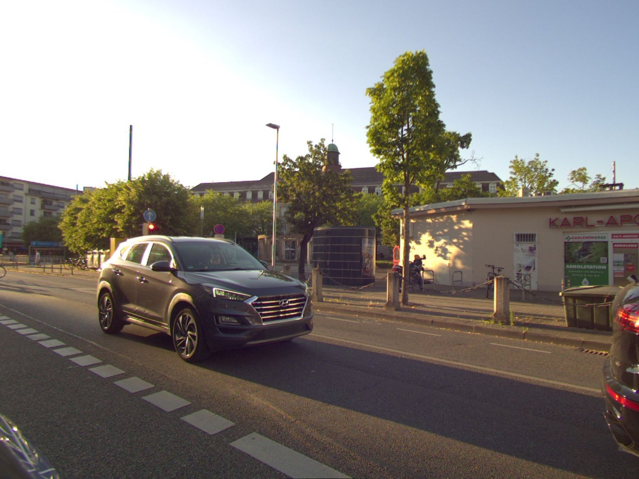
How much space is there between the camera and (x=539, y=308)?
11.0 meters

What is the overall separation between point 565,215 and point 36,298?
769 inches

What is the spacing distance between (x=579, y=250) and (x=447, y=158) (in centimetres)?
852

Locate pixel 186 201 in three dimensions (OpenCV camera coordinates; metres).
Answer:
(-10.63, -2.94, 32.26)

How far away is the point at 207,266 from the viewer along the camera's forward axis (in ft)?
22.8

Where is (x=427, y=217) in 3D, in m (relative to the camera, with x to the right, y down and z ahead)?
(5.68, -1.10, 20.87)

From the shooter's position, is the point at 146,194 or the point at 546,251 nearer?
the point at 546,251

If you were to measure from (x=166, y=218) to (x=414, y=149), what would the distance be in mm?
21863

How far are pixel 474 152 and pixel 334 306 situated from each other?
18252 millimetres

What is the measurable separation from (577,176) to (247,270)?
133 feet

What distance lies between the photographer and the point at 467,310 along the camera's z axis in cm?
1070

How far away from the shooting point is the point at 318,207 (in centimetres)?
2102

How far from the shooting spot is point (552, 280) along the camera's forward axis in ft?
54.6

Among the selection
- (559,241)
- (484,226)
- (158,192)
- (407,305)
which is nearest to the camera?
(407,305)

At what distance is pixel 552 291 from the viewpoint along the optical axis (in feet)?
54.5

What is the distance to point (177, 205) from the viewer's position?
95.1 ft

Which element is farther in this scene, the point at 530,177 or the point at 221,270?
the point at 530,177

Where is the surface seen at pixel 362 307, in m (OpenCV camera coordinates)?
(1.24, 1.87, 11.31)

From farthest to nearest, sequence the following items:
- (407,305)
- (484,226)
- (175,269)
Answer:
1. (484,226)
2. (407,305)
3. (175,269)

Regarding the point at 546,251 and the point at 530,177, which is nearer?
the point at 546,251

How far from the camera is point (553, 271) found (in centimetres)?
1665

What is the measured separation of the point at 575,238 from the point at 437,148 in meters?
9.02

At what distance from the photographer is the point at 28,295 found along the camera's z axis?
13.1m
